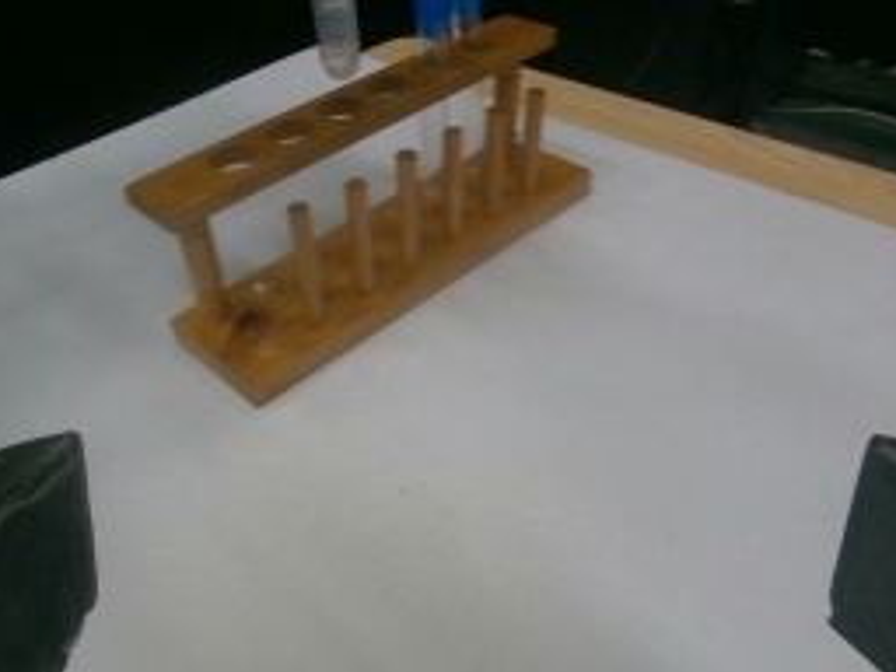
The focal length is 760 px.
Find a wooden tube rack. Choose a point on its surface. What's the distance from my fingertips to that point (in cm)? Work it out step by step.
Where the fingertips would meet: pixel (444, 464), depth ≈ 11.2 cm
Wooden tube rack: pixel (267, 323), depth ≈ 35.1 cm
Forward = object depth - fingertip depth = 35.1 - 11.2 = 23.9 cm
Right of the fingertips ≈ -6.2 cm
Down from the fingertips ≈ -5.0 cm
Total distance = sqrt(forward^2 + right^2 + down^2) = sqrt(23.9^2 + (-6.2)^2 + (-5.0)^2) = 25.2 cm
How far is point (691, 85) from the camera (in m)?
1.494
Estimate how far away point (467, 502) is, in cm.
28.9
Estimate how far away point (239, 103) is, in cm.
56.3
